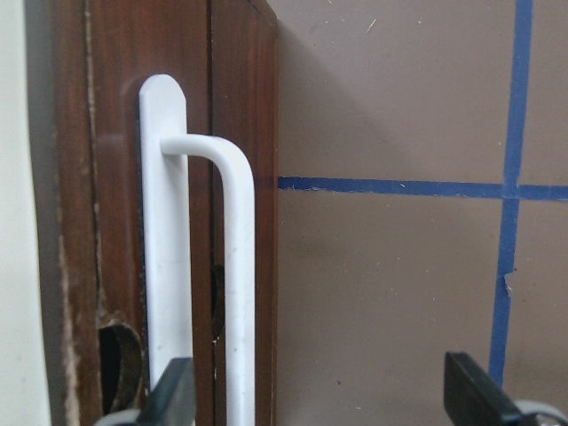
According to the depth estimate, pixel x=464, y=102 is 270 mm from the camera.
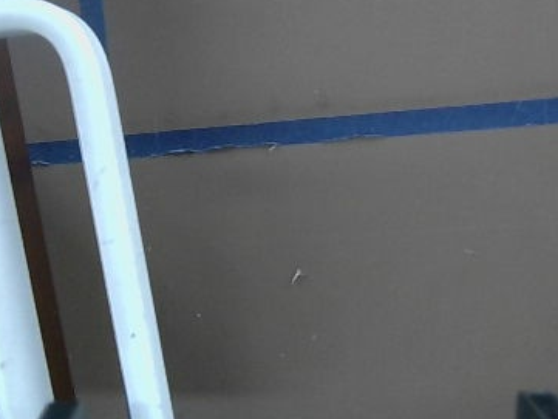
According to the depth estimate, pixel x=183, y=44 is 286 mm from the camera.
